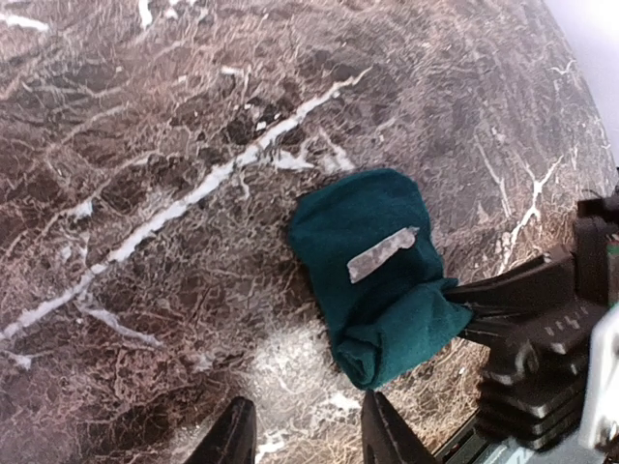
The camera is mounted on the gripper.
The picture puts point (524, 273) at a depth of 0.125 metres.
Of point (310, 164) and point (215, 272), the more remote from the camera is point (310, 164).
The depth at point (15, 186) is 0.105 metres.
